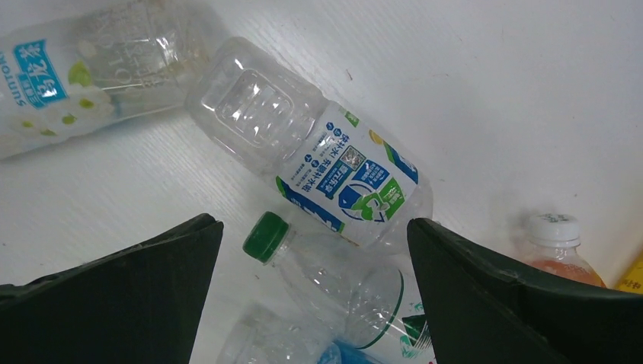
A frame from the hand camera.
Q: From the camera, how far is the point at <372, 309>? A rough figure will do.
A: The depth is 21 cm.
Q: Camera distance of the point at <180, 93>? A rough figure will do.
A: 20 cm from the camera.
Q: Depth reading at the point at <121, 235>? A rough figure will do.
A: Around 24 cm.
